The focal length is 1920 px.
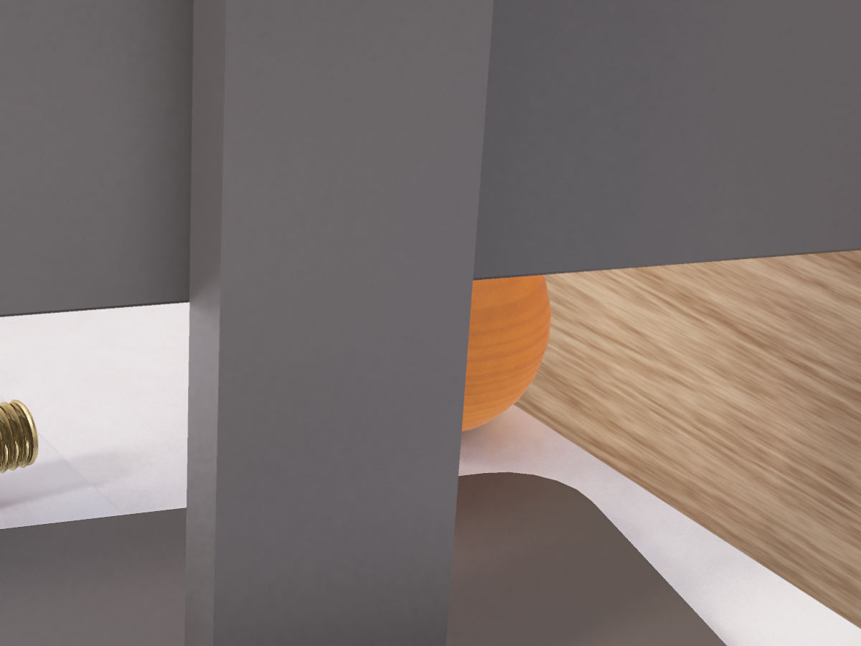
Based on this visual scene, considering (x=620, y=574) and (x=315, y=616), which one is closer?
(x=315, y=616)

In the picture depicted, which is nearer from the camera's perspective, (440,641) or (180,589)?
(440,641)

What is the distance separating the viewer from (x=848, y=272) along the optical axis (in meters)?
0.834

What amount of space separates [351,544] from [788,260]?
0.485m

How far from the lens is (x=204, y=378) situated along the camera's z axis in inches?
15.91

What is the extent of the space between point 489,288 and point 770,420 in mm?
353

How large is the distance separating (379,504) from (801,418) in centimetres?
49.0

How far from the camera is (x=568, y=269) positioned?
0.444m

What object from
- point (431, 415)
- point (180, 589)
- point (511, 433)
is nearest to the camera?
point (431, 415)

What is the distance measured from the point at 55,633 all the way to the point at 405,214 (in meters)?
0.150

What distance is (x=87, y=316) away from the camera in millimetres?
683

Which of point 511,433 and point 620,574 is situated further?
point 511,433

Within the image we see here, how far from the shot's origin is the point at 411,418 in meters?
0.413

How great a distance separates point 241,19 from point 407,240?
0.060m

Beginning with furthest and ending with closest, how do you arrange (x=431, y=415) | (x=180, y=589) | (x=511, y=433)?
(x=511, y=433) → (x=180, y=589) → (x=431, y=415)

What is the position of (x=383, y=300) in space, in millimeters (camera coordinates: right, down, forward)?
(-10, -5, 400)

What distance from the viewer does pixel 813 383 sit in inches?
34.02

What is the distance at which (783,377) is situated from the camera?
0.880 meters

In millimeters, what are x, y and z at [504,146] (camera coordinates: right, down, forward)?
(17, -39, 426)

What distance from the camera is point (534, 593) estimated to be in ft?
1.641

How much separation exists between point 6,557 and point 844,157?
237mm

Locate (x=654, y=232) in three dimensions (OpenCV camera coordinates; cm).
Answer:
(5.2, -2.1, 44.9)

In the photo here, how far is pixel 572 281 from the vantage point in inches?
39.51
